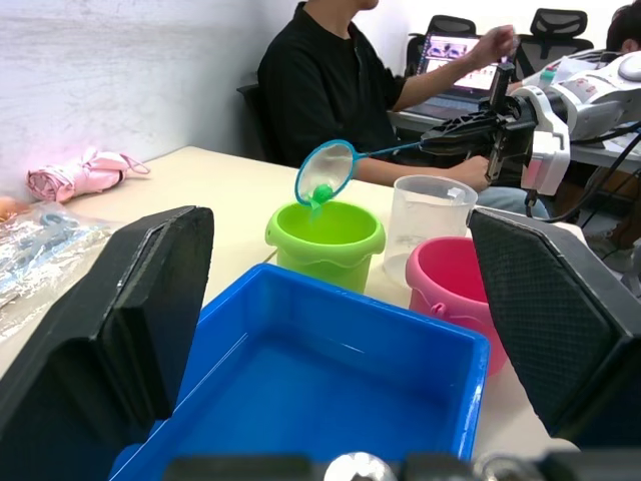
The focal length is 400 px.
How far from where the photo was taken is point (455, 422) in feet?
0.79

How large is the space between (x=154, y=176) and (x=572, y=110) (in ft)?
2.19

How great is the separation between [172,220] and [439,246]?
13.00 inches

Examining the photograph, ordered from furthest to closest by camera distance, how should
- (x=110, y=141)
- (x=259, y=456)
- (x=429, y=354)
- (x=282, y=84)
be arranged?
(x=282, y=84), (x=110, y=141), (x=429, y=354), (x=259, y=456)

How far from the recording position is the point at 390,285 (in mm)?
462

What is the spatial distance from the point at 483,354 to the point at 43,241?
47.9 cm

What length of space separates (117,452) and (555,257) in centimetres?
8.3

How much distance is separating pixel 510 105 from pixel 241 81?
0.76 m

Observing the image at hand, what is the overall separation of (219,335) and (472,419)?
18.8cm

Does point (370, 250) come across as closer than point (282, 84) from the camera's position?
Yes

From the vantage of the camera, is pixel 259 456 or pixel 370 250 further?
pixel 370 250

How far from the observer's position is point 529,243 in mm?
74

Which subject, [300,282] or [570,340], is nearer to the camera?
[570,340]

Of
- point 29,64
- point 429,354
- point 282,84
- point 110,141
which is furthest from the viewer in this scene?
point 282,84

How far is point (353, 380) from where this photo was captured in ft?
1.08

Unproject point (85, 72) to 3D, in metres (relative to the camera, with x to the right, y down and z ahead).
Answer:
(-0.376, -0.269, 0.632)

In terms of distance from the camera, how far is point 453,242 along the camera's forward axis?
37.2cm

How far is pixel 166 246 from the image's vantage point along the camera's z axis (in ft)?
0.23

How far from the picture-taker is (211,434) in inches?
10.63

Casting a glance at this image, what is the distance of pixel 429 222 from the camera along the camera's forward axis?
0.41m

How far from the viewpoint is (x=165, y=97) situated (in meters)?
0.78

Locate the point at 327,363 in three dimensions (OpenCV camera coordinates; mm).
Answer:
(8, 108, 341)

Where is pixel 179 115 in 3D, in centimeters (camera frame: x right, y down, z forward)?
(-28.6, -25.5, 81.6)
